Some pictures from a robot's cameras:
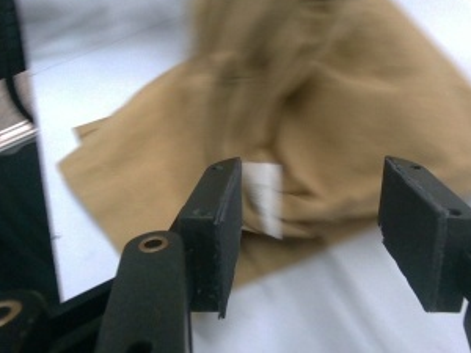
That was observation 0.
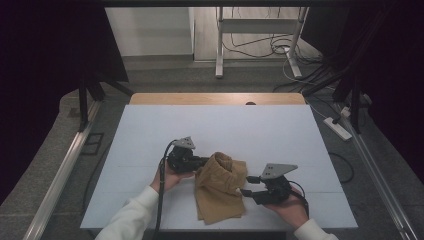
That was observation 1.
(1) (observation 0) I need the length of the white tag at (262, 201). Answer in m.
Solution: 0.030 m.
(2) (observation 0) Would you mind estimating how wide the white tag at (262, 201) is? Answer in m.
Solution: 0.013 m.
